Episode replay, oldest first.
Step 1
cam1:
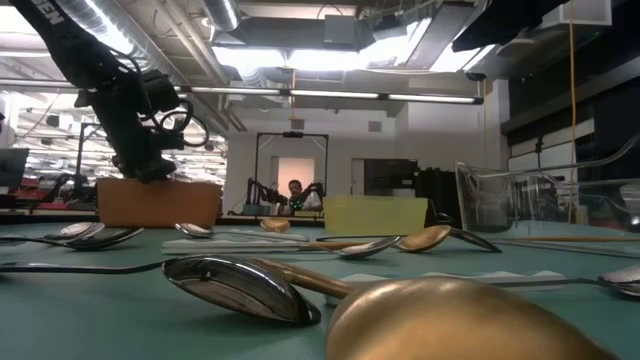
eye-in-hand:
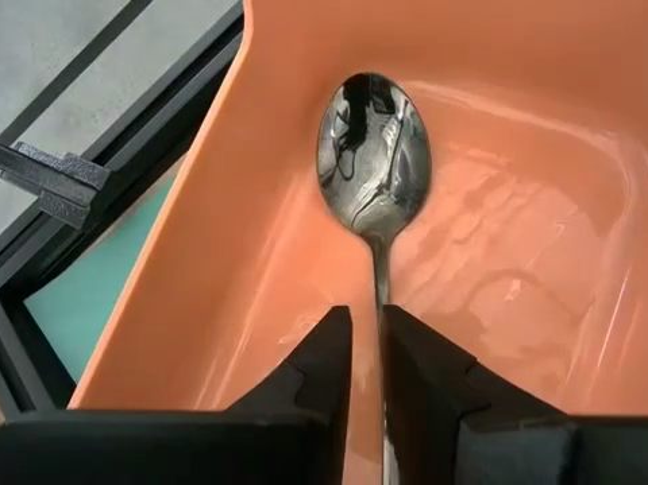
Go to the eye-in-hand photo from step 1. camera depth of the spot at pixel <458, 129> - 15.7 centimeters
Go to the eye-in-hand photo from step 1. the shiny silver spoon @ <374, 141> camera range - 14.2 centimeters
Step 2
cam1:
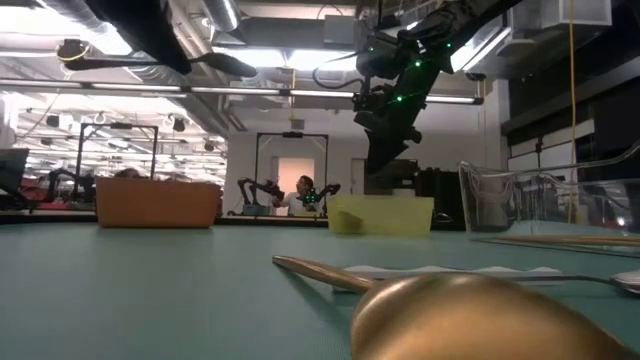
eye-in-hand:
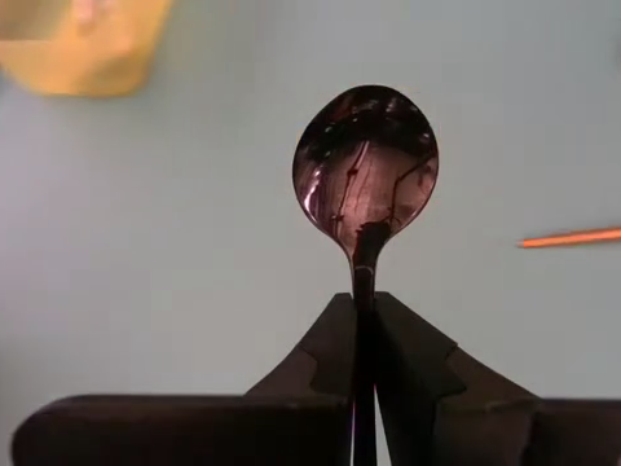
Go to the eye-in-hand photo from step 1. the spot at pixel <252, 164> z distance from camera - 14.5 centimeters
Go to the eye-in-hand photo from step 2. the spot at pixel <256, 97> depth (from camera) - 35.9 centimeters
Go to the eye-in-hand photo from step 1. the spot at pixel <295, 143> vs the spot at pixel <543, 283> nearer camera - the spot at pixel <543, 283>
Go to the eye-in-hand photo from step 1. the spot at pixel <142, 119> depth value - 18.0 centimeters
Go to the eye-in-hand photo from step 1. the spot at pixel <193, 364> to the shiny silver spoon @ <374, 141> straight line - 9.7 centimeters
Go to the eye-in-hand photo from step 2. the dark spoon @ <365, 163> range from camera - 10.7 centimeters
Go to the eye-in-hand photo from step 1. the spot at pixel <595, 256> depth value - 13.6 centimeters
